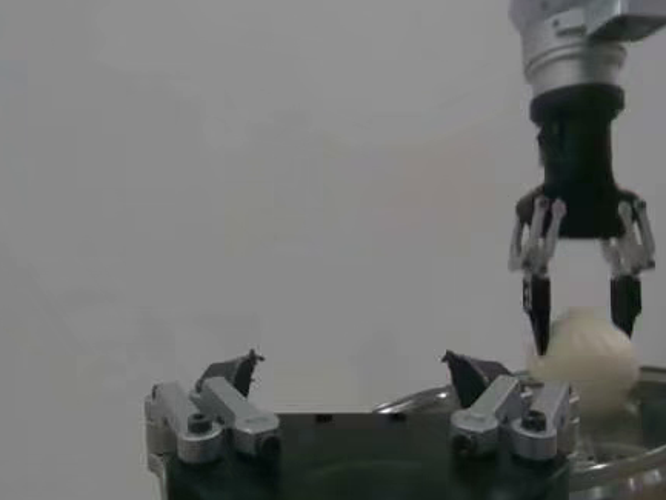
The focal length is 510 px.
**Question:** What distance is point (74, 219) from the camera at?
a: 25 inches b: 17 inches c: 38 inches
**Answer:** a: 25 inches

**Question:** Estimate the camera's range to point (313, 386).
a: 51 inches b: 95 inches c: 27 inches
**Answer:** c: 27 inches

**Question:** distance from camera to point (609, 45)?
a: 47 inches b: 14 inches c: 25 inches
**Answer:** b: 14 inches

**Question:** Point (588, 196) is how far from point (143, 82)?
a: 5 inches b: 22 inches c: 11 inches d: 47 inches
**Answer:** b: 22 inches

